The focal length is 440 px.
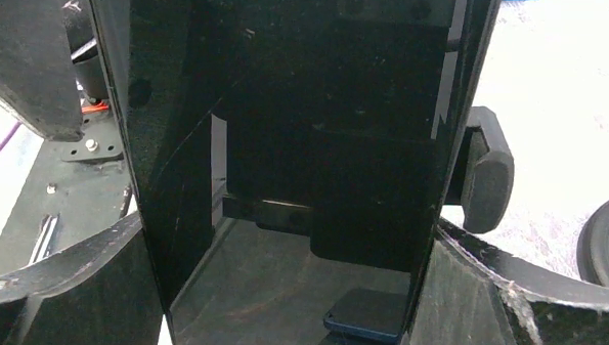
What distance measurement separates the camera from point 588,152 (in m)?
0.332

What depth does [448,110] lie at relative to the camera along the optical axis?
8.6 centimetres

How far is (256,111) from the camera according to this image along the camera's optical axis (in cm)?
9.0

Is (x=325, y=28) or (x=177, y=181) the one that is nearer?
(x=325, y=28)

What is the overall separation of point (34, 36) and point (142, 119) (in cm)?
7.6

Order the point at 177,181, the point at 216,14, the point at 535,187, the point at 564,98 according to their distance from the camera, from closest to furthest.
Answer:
the point at 216,14 < the point at 177,181 < the point at 535,187 < the point at 564,98

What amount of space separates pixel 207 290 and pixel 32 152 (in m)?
0.412

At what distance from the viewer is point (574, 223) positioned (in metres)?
0.304

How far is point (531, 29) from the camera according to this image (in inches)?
16.21

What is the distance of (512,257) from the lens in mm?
94

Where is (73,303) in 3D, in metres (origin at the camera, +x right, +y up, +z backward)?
(-0.040, -0.023, -0.076)

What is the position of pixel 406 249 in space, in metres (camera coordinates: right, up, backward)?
(0.024, -0.018, -0.107)

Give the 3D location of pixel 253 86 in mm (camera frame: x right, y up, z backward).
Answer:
(-10, 17, -87)

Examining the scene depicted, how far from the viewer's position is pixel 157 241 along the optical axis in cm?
11.3

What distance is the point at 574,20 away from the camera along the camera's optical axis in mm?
408

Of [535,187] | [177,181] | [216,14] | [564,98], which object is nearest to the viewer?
[216,14]

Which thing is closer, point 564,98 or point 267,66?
point 267,66

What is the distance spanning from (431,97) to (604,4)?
439 mm

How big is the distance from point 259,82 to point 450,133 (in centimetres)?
3.9

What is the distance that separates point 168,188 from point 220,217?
0.014m

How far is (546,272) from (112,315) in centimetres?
8.7

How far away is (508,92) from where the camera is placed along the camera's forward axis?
1.235 feet
